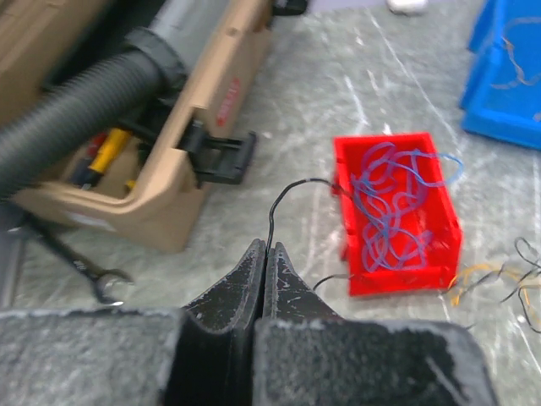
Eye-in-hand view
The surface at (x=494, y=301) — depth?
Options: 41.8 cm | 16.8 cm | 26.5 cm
41.8 cm
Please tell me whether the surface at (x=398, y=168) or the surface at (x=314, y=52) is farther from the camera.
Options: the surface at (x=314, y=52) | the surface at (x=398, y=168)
the surface at (x=314, y=52)
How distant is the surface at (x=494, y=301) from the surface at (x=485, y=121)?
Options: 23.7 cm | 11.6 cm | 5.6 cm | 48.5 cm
23.7 cm
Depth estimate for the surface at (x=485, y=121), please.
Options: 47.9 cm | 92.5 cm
47.9 cm
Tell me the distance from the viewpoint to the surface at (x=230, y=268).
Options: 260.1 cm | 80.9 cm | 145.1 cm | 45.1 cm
45.1 cm
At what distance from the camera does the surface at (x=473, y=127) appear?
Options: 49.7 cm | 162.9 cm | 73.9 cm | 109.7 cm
49.7 cm
